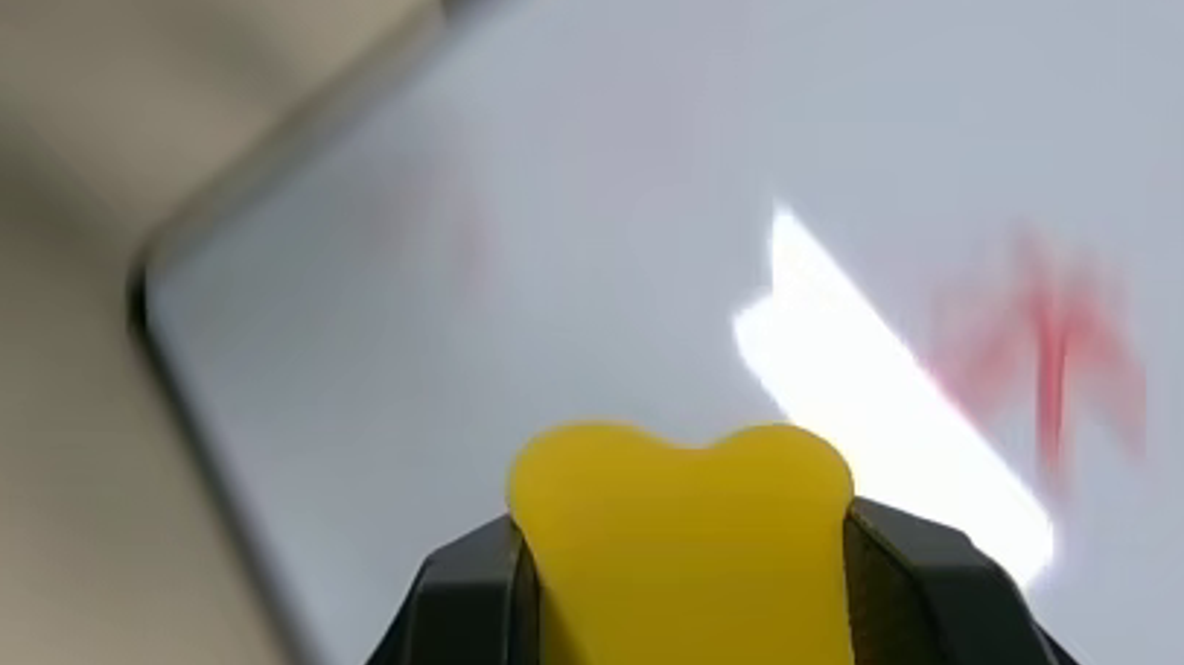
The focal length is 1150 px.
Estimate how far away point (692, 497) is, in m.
0.097
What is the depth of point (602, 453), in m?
0.099
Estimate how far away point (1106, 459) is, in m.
0.164
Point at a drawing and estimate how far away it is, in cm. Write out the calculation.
Pixel: (1036, 333)
Edges: (979, 289), (1140, 450)
Size in the image = √((1140 − 979)² + (450 − 289)²) = 228 px
Actual size ≈ 3.4 cm
Depth = focal length × actual size ÷ size in the image = 1150 × 3.4 ÷ 228 = 17.1 cm
